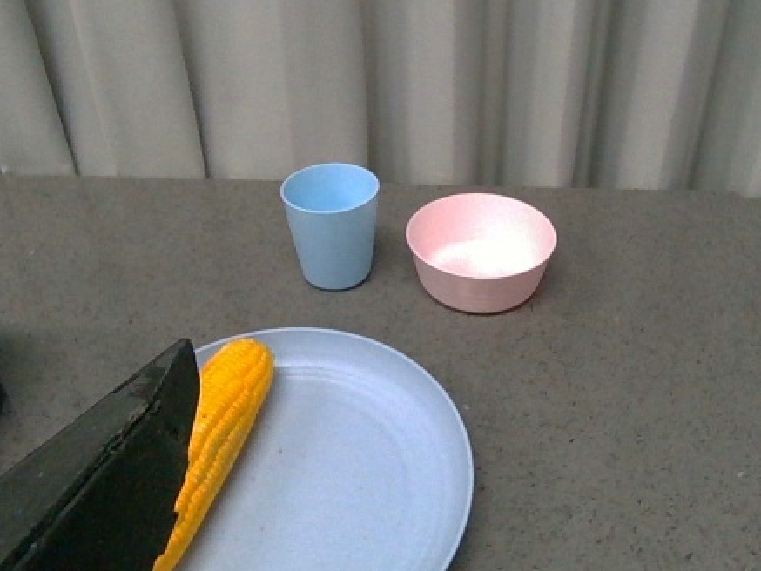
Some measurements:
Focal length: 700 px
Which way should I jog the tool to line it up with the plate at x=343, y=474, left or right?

The plate at x=343, y=474? left.

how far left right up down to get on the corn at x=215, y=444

Shift it 11.8 cm to the left and 24.0 cm down.

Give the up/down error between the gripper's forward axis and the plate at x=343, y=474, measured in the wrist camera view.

27.5 cm down relative to the gripper axis.

